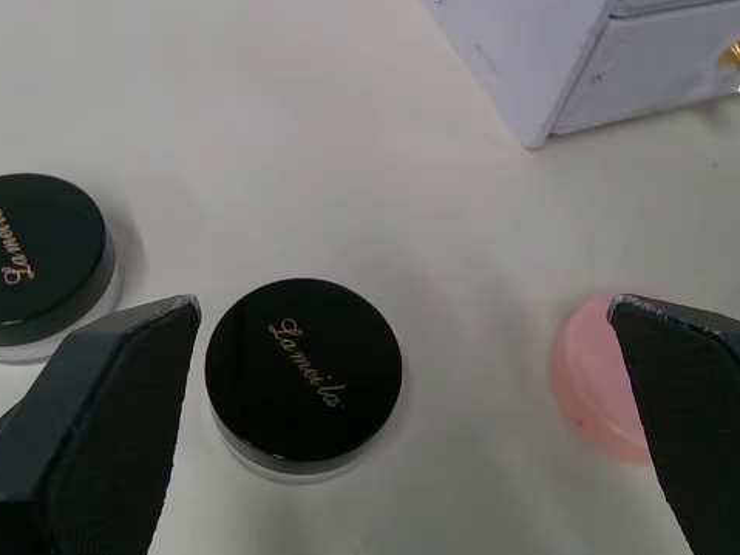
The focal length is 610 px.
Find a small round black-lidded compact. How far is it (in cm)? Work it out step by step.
Position in the image: (305, 360)
Endpoints: (213, 409), (396, 343)
Apparent size = sqrt((396 - 213)^2 + (409 - 343)^2) = 195 px
True size: about 4.8 cm
Distance = focal length * true size / apparent size = 610 * 4.8 / 195 = 15.0 cm
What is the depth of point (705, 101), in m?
0.273
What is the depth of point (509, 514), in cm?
16.3
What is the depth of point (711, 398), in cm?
7.5
